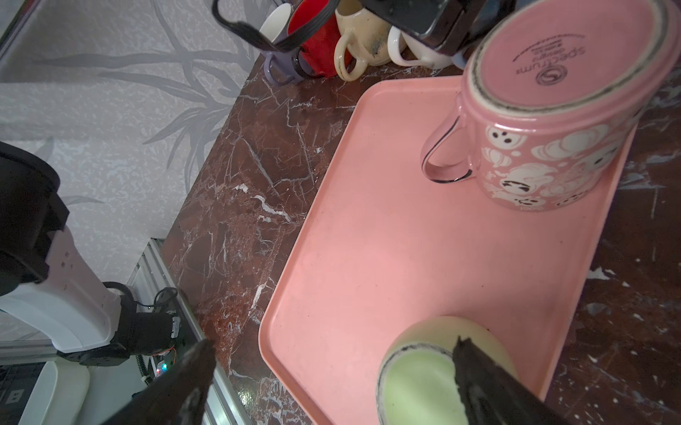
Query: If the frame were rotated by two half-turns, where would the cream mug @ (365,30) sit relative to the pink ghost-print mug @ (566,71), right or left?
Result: left
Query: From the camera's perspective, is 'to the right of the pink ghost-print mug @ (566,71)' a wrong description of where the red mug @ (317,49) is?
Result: yes
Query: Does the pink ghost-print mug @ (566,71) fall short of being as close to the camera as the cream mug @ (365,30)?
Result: no
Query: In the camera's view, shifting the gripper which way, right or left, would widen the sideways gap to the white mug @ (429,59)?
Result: left
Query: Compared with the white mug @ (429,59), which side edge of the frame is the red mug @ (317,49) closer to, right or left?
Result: left
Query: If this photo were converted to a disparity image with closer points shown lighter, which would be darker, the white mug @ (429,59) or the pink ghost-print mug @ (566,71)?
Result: the white mug
